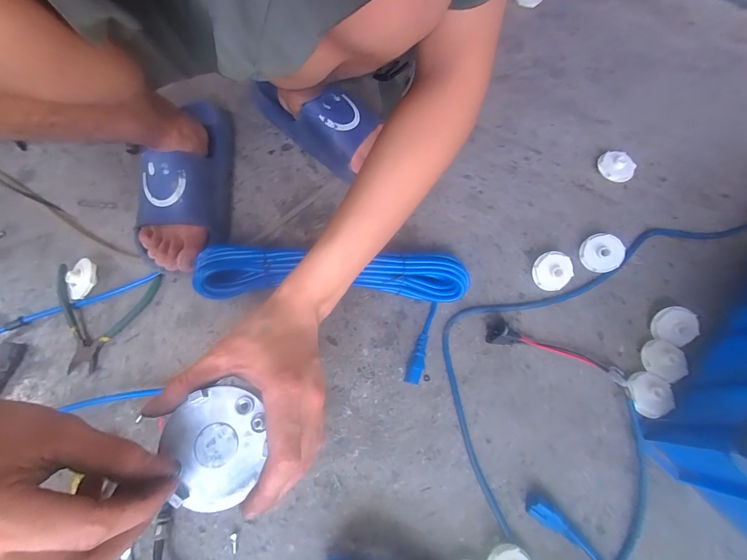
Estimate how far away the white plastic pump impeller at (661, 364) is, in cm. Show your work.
Edge pixels: (641, 348), (688, 373)
True size across the view ≈ 7.0 cm
Apparent size = √((688 − 641)² + (373 − 348)²) = 53 px
Focal length ≈ 340 px
Depth = focal length × true size ÷ apparent size = 340 × 7.0 ÷ 53 = 44.9 cm
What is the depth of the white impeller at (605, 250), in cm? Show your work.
Edge pixels: (578, 252), (625, 252)
True size across the view ≈ 6.8 cm
Apparent size = 625 − 578 = 47 px
Depth = focal length × true size ÷ apparent size = 340 × 6.8 ÷ 47 = 49.2 cm
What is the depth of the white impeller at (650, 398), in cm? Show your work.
Edge pixels: (629, 394), (673, 394)
True size across the view ≈ 5.6 cm
Apparent size = 673 − 629 = 44 px
Depth = focal length × true size ÷ apparent size = 340 × 5.6 ÷ 44 = 43.3 cm
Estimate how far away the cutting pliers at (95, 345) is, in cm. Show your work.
Edge pixels: (66, 266), (67, 373)
True size across the view ≈ 14.0 cm
Apparent size = √((67 − 66)² + (373 − 266)²) = 107 px
Depth = focal length × true size ÷ apparent size = 340 × 14.0 ÷ 107 = 44.5 cm
